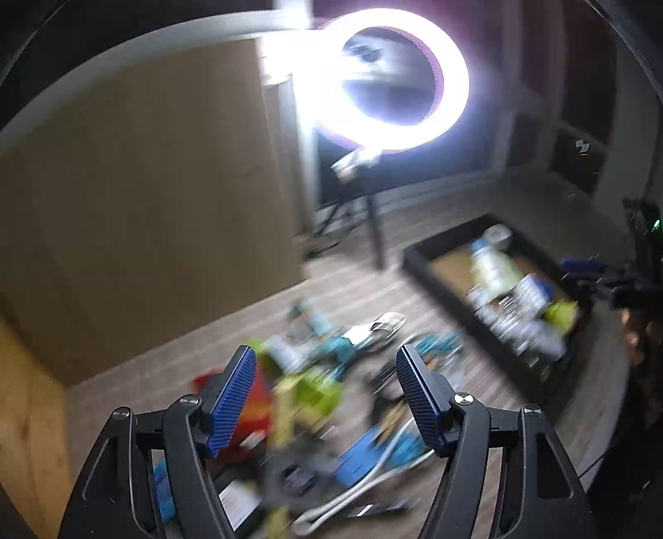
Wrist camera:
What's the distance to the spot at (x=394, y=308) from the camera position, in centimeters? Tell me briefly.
The depth of the spot at (x=394, y=308) is 39 cm.
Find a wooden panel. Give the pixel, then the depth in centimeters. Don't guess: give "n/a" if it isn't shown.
(x=145, y=207), 26 cm
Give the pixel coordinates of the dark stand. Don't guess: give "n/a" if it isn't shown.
(x=373, y=224)
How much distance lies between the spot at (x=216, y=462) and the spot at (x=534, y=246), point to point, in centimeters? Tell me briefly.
Going straight from the spot at (x=216, y=462) to the spot at (x=534, y=246) covers 69 cm.
